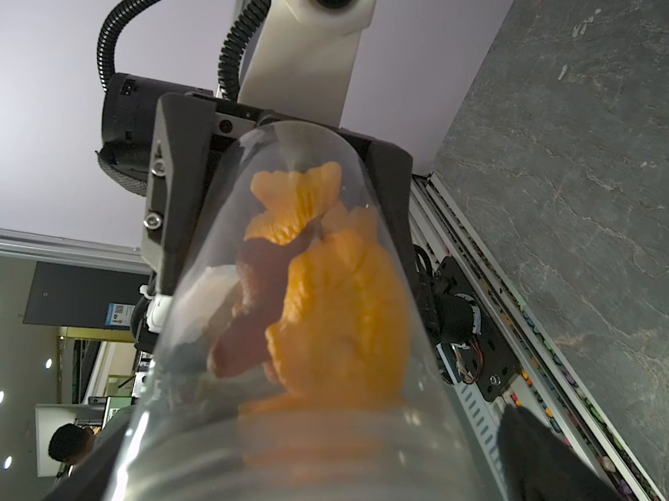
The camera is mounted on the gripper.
In three-dimensional space, how far apart are pixel x=530, y=2 and pixel x=583, y=357? I need it in cm. Leave out the unit. 44.4
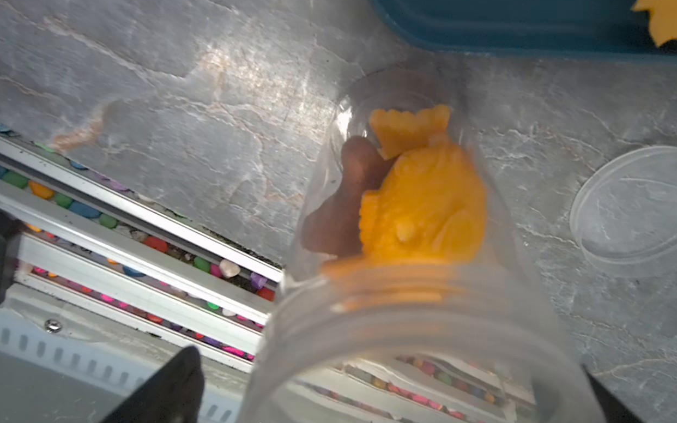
In three-dimensional space, how far apart are pixel x=609, y=226 and pixel x=55, y=251? I need it in cm. Leave out the unit. 30.6
